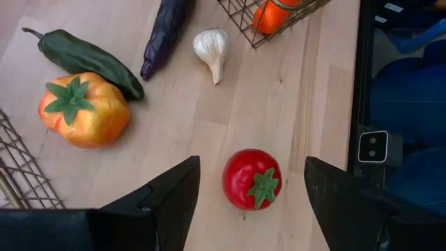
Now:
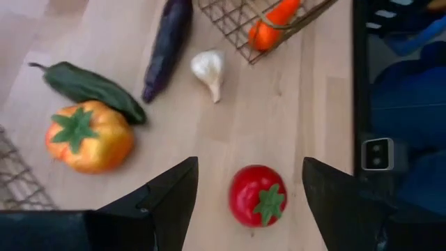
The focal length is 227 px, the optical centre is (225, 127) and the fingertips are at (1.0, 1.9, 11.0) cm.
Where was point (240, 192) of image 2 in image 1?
[235, 175]
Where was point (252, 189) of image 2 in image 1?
[247, 172]
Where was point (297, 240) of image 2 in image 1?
[289, 225]
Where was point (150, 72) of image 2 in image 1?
[150, 48]
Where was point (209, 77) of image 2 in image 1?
[210, 57]
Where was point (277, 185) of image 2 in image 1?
[272, 170]
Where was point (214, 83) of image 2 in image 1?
[216, 64]
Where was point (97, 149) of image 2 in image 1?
[93, 122]
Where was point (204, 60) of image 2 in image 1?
[206, 39]
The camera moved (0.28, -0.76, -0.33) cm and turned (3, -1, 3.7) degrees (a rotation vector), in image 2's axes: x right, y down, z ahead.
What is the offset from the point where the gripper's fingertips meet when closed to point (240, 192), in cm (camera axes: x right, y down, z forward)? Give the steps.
In image 1: (235, 175)
Lens distortion: small
Corrected for the turn = (235, 175) rotated by (-3, 1, -3.7) degrees = (243, 187)
Parallax in y = 187 − 192 = -5 px, too small to triangulate
Estimated depth ≈ 23.9 cm
Right of the camera = (x − centre x) × depth ÷ focal length = (240 − 225) × 23.9 ÷ 227 = 1.6 cm
Down from the camera = (y − centre y) × depth ÷ focal length = (192 − 127) × 23.9 ÷ 227 = 6.8 cm
From the fingertips = (right, down, depth) − fingertips = (1.6, 6.8, 23.9) − (1.0, 1.9, 11.0) = (0.6, 4.9, 12.9) cm
Between the fingers? no
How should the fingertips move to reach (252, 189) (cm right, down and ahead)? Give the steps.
In image 1: (247, 172)
Lens distortion: small
Corrected for the turn = (247, 172) rotated by (-3, 1, -3.7) degrees = (255, 183)
Parallax in y = 183 − 189 = -6 px, too small to triangulate
Estimated depth ≈ 23.6 cm
Right of the camera = (x − centre x) × depth ÷ focal length = (252 − 225) × 23.6 ÷ 227 = 2.8 cm
Down from the camera = (y − centre y) × depth ÷ focal length = (189 − 127) × 23.6 ÷ 227 = 6.4 cm
From the fingertips = (right, down, depth) − fingertips = (2.8, 6.4, 23.6) − (1.0, 1.9, 11.0) = (1.8, 4.5, 12.6) cm
Between the fingers? no
